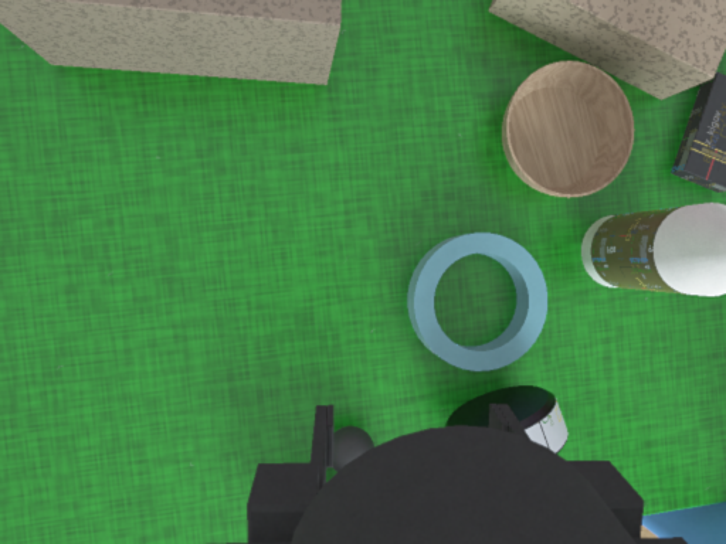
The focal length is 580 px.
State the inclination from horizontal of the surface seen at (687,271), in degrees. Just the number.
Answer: 62
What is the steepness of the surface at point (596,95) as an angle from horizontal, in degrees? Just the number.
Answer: 69
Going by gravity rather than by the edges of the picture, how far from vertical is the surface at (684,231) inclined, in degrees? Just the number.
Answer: 28
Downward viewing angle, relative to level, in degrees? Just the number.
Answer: 82
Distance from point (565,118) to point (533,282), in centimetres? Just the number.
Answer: 13.8
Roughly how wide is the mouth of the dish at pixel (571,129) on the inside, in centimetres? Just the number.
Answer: 9.8
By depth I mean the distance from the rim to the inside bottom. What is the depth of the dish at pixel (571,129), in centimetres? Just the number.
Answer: 3.0
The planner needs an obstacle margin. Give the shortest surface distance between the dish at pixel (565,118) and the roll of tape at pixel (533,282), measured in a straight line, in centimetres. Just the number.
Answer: 4.3
